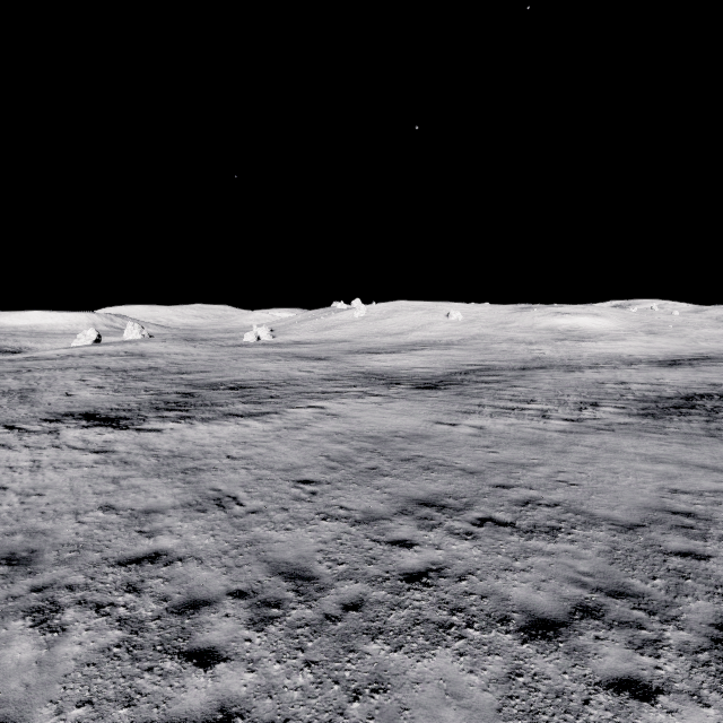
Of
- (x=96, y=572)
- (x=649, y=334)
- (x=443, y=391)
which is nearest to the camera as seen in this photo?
(x=96, y=572)

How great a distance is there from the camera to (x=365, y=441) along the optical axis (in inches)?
577

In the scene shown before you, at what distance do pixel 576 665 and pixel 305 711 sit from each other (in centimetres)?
373

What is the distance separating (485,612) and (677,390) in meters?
25.8

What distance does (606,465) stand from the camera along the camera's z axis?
38.7 ft

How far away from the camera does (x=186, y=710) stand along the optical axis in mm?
4539

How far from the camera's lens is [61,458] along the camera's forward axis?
13352mm

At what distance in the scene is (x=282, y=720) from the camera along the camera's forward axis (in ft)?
14.4

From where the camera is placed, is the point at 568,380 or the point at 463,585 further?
the point at 568,380

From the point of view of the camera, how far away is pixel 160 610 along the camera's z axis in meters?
6.13

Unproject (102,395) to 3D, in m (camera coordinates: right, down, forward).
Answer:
(-18.01, 2.39, 25.11)

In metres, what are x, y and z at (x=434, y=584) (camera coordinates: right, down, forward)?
(1.33, 4.09, 6.62)

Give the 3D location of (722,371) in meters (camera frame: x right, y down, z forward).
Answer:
(31.45, 0.84, 31.50)

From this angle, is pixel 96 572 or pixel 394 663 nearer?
pixel 394 663

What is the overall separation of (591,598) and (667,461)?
856 cm

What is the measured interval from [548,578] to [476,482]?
403 centimetres

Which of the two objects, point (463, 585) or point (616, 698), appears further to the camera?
point (463, 585)

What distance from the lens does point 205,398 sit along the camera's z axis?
78.0ft

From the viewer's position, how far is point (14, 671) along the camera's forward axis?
16.7 feet

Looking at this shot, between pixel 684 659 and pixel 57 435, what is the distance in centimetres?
2126

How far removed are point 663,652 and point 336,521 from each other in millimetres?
6130

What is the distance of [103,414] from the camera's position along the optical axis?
65.5ft

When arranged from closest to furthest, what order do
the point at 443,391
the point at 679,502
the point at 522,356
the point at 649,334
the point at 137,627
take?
the point at 137,627, the point at 679,502, the point at 443,391, the point at 522,356, the point at 649,334
